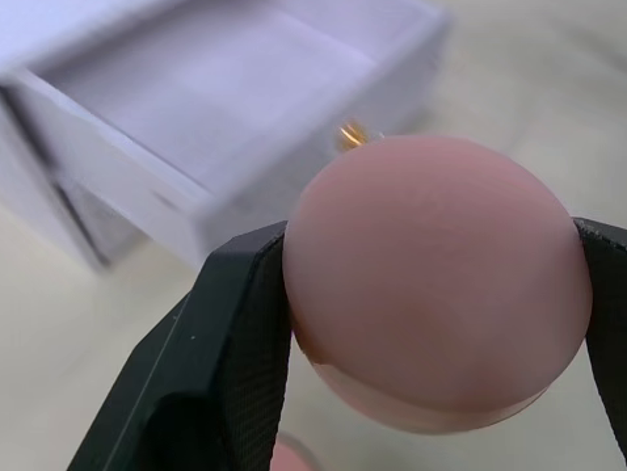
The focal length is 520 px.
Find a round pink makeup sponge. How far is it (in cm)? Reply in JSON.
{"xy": [437, 278], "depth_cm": 8.3}
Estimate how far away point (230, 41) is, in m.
0.252
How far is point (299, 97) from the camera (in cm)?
23.5
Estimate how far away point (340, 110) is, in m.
0.187
